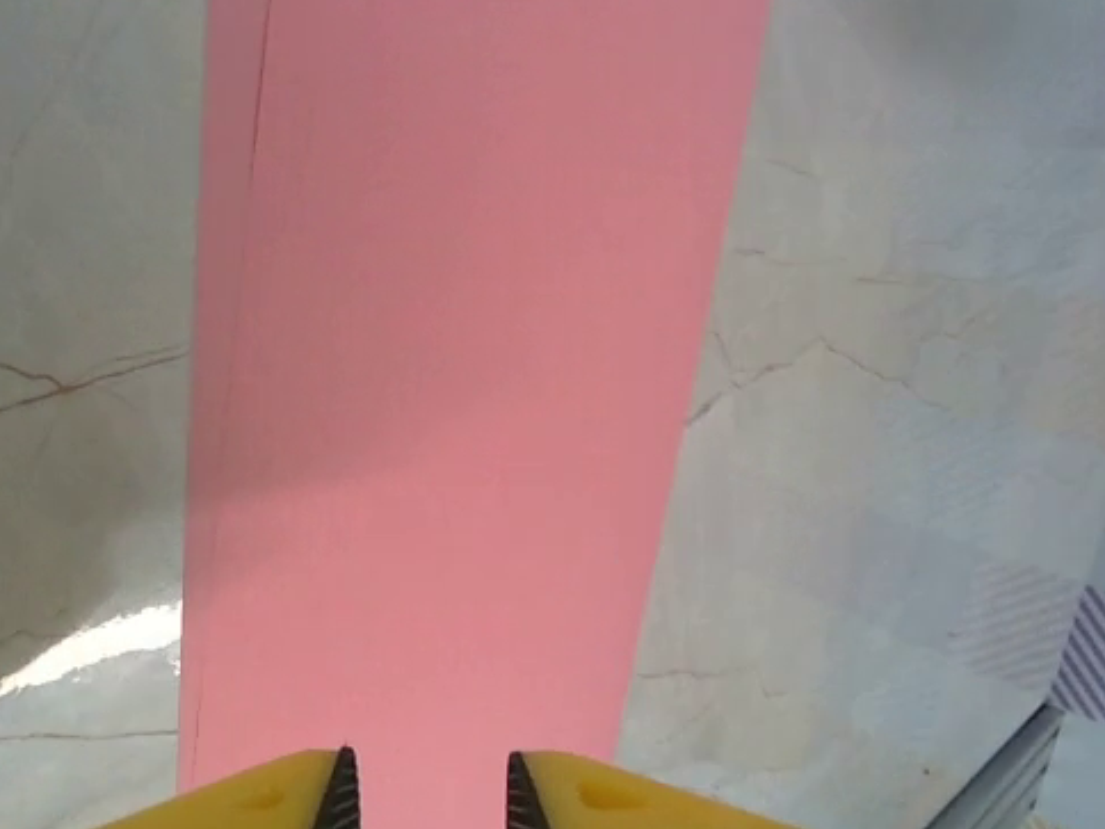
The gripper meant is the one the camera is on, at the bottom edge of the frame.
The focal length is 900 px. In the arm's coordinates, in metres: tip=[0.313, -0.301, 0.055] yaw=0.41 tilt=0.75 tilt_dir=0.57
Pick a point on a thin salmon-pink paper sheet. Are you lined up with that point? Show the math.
Thin salmon-pink paper sheet: pixel (473, 110)
Spot straight below the gripper: (239, 655)
Error right in the picture ≈ 0.040 m
Error up in the picture ≈ 0.068 m
Picture right, in the arm's axes = (cos(yaw), sin(yaw)) = (cos(0.41), sin(0.41)) = (0.917, 0.399)
Picture up, in the arm's axes = (-sin(yaw), cos(yaw)) = (-0.399, 0.917)
Move = error right · picture right + error up · picture up = 0.040 · (0.917, 0.399) + 0.068 · (-0.399, 0.917) = (0.010, 0.078) m
Target = tip + move = (0.313, -0.301) + (0.010, 0.078) = (0.323, -0.223) m
Length of the move = √(0.010² + 0.078²) = 0.079 m
Lined up (within 0.02 m)? 0.079 ≥ 0.02, so no
